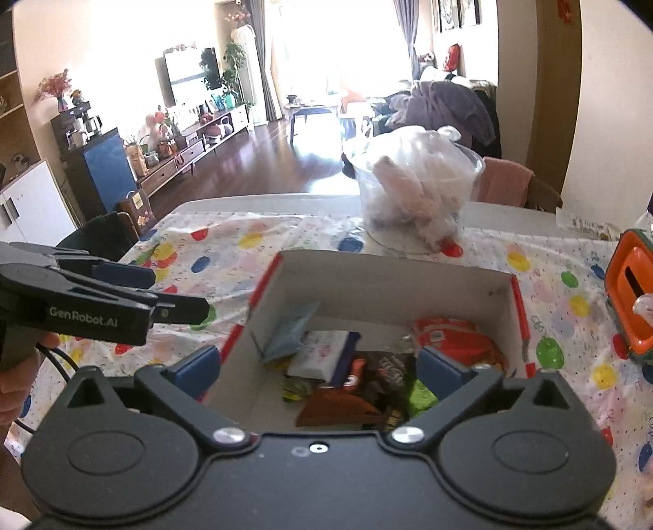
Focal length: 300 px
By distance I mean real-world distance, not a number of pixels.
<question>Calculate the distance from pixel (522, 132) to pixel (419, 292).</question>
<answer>203.7 centimeters</answer>
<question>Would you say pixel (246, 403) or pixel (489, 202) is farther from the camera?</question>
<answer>Pixel (489, 202)</answer>
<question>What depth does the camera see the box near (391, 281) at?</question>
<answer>34.5 centimeters</answer>
